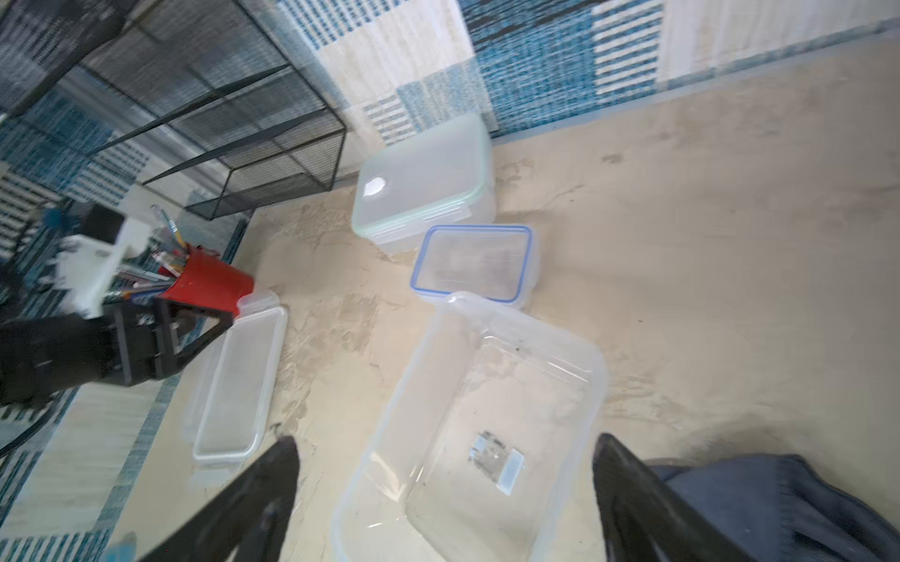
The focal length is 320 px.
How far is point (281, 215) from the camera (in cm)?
69.4
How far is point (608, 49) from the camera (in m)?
0.396
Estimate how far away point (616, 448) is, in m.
0.086
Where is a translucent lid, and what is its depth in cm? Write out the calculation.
Location: (429, 172)
Edge pixels: (355, 197), (490, 150)
Size in the image = √((490 − 355)² + (197 − 150)²) = 143 px
Actual size ≈ 19.9 cm
Distance = focal length × actual size / size in the image = 320 × 19.9 / 143 = 44.5 cm
